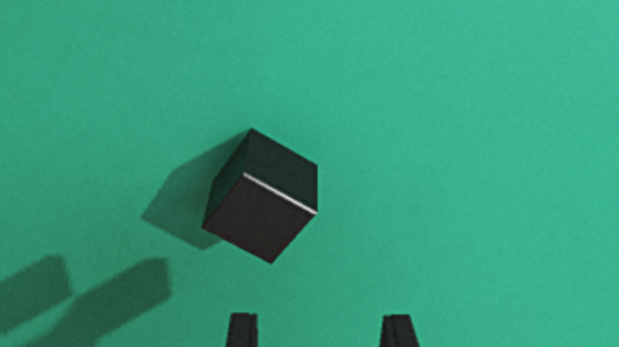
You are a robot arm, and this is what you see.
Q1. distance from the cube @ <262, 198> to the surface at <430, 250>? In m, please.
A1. 0.069 metres

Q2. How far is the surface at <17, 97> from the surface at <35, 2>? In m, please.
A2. 0.032 metres

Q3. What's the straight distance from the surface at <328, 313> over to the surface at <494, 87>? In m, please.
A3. 0.102 metres

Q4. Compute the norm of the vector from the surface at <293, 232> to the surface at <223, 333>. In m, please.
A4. 0.080 metres

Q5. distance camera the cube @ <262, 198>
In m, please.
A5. 0.172 metres

